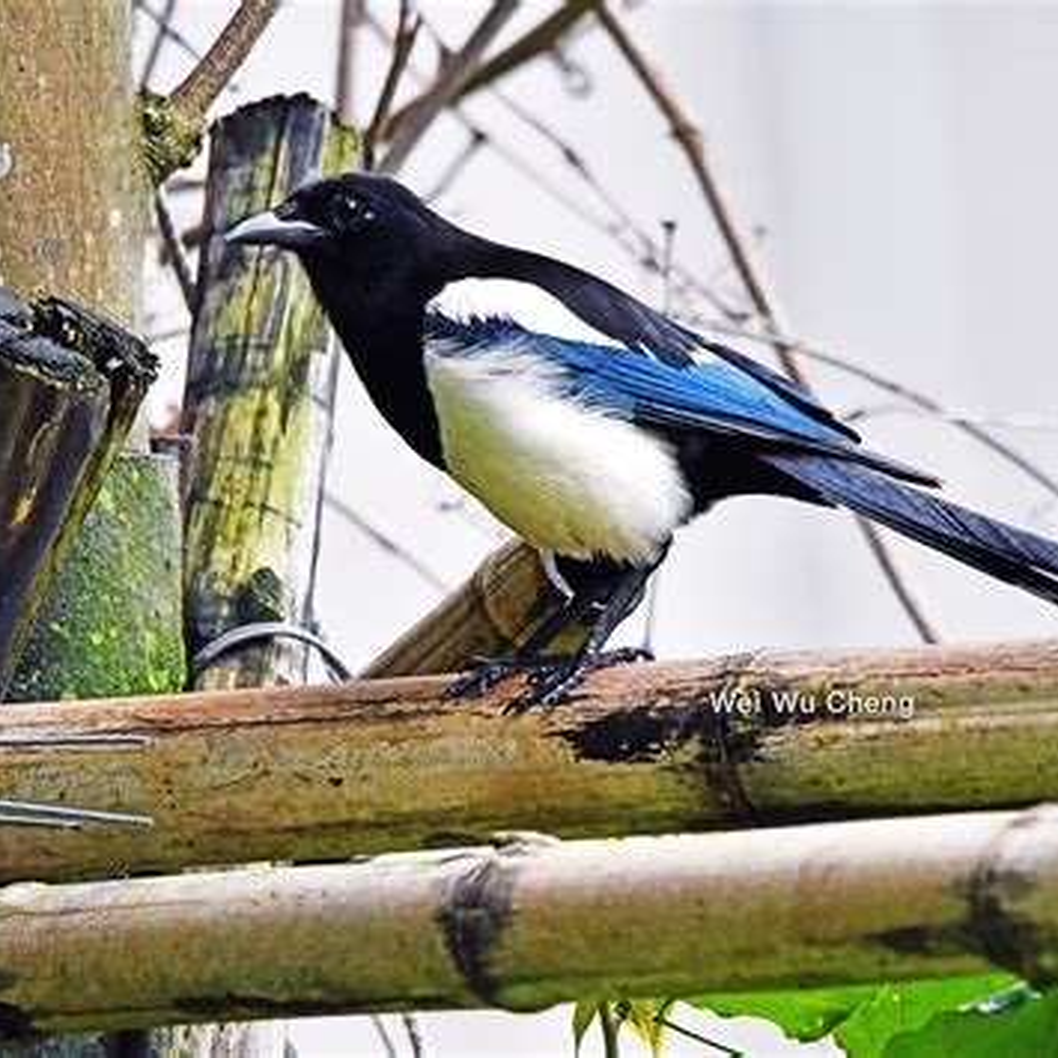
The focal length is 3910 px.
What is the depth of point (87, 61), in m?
1.502
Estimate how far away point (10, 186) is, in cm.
147.1
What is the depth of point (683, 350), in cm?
159.9
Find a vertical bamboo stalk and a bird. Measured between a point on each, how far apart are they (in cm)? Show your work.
Vertical bamboo stalk: at (260, 394), depth ≈ 157.2 cm
Bird: at (618, 424), depth ≈ 159.4 cm
Offset across the image ≈ 14.4 cm
Depth offset = 159.4 - 157.2 = 2.2 cm
Straight-line distance = sqrt(offset across the image^2 + depth offset^2) = sqrt(14.4^2 + 2.2^2) = 14.6 cm
